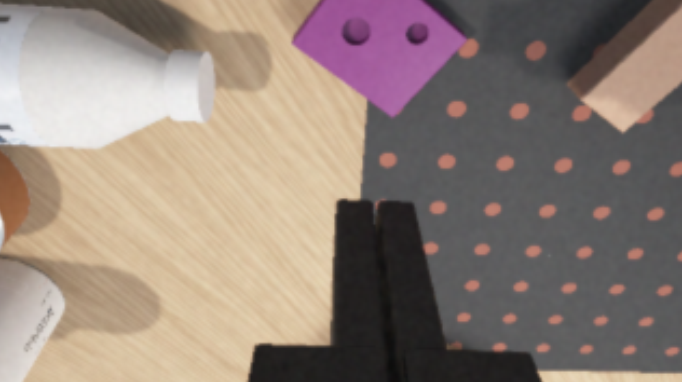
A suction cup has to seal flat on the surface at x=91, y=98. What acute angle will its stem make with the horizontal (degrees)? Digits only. 60
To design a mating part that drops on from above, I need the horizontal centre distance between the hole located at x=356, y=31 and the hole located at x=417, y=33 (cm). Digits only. 3
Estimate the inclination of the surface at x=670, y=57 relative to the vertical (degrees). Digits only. 90
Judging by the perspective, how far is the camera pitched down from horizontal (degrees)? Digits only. 53
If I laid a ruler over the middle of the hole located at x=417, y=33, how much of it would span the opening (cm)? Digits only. 1
